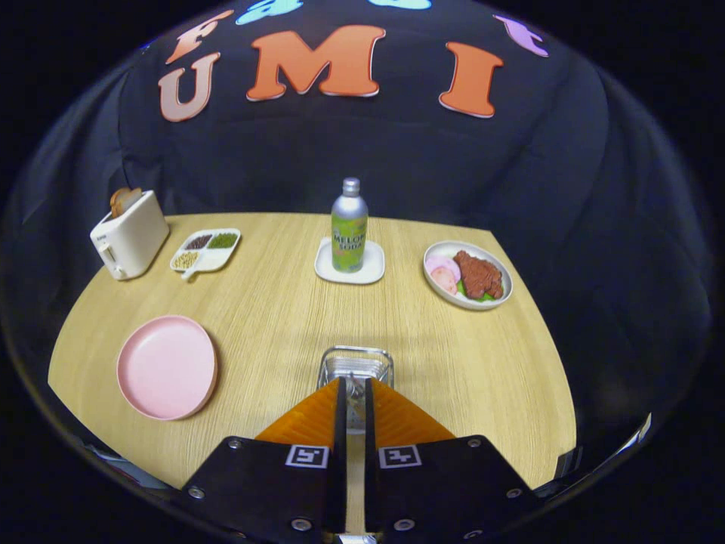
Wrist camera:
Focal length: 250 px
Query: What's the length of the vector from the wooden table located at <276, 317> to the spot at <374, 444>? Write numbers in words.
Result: three hundred fifty-three millimetres
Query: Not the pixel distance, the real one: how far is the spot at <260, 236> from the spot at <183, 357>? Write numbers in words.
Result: three hundred eighty-six millimetres
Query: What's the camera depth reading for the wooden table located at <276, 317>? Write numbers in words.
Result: three hundred ninety-one millimetres
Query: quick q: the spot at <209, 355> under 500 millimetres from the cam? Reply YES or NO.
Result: YES
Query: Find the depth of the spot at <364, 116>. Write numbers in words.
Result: five hundred nine millimetres
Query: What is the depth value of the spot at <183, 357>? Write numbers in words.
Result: two hundred ninety-five millimetres
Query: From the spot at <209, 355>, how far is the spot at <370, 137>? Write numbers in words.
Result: six hundred fifty millimetres
